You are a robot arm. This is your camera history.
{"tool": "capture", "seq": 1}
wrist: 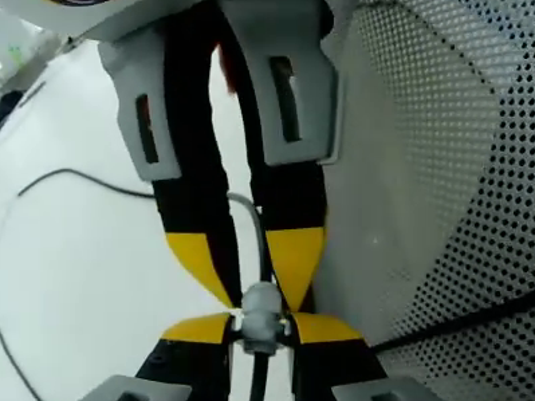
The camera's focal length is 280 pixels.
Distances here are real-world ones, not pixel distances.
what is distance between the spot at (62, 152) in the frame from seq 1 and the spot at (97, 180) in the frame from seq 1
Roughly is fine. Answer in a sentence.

They're about 19 cm apart.

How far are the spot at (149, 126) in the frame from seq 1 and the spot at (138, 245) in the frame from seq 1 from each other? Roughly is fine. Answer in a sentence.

The distance is about 22 cm.

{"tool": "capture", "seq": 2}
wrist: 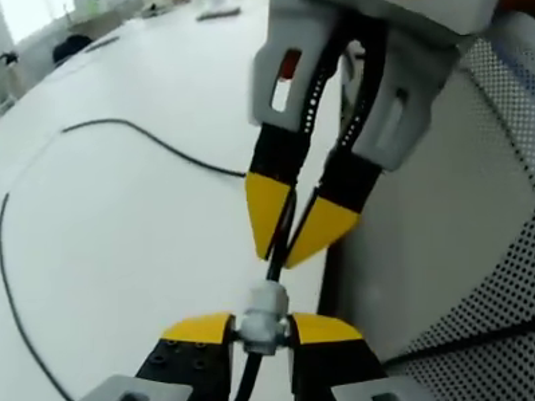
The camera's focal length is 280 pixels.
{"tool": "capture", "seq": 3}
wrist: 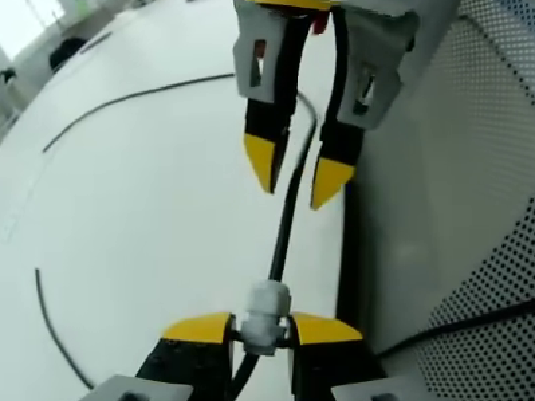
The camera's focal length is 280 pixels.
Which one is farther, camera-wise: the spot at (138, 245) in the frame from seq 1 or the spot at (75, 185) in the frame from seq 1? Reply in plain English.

The spot at (75, 185) in the frame from seq 1, by depth.

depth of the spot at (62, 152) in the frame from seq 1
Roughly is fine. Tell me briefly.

Roughly 45 cm from the viewpoint.

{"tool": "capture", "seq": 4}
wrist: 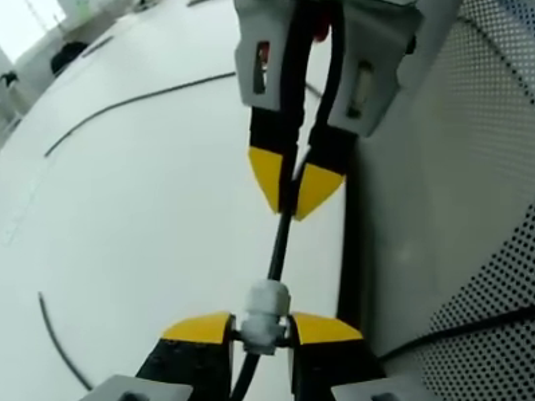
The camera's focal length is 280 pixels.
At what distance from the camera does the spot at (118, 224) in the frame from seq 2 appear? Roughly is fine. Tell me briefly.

Depth: 30 cm.

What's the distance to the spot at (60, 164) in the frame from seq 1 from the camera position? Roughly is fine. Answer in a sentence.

It's about 43 cm away.

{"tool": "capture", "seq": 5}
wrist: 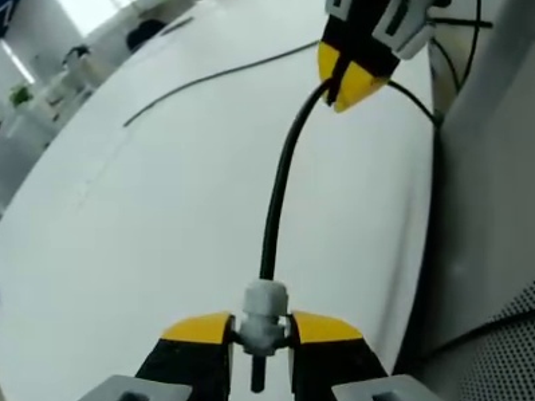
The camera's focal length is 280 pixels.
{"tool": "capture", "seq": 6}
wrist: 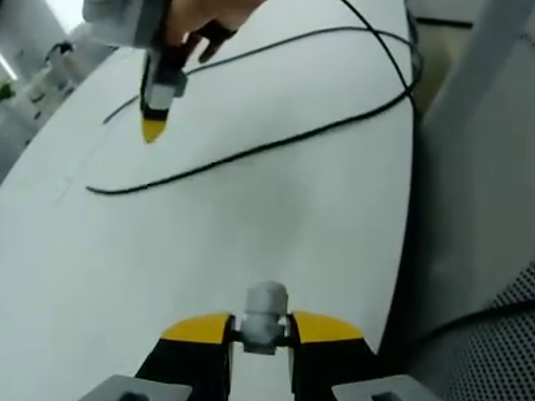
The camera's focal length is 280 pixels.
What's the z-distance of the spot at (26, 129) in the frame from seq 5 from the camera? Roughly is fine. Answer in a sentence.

It's roughly 93 cm from the lens.

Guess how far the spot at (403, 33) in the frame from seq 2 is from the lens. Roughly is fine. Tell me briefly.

Roughly 9 cm from the viewpoint.

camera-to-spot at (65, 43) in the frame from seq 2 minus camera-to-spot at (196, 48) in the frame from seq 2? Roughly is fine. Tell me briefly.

by 37 cm

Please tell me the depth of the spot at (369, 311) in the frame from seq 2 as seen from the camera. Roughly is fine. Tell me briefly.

Depth: 21 cm.

